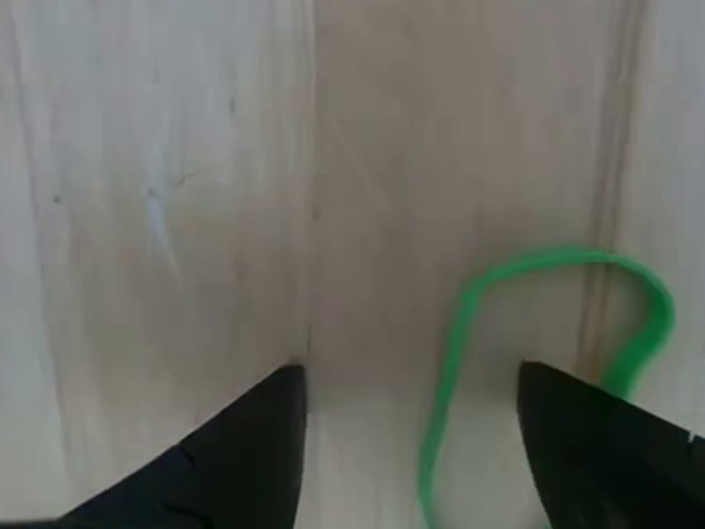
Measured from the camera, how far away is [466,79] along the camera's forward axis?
96 millimetres

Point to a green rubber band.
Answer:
(655, 331)

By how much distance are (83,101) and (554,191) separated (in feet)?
0.252

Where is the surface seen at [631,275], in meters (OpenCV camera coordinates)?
(0.048, 0.002, 0.104)

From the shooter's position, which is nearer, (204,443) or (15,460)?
(204,443)

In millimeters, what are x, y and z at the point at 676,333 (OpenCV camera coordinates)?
(57, 12, 107)

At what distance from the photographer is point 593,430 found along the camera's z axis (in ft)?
0.257

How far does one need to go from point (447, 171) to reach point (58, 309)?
0.227 ft

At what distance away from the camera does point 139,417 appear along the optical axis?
4.22 inches

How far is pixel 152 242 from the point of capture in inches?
3.94

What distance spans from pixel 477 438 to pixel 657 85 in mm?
67

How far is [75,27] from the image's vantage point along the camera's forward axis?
0.092 meters

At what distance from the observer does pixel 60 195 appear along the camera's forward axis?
9.8 cm

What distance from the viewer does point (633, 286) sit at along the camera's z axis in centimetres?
10.4

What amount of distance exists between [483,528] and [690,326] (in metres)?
0.053

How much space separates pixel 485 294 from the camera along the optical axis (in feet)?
0.340
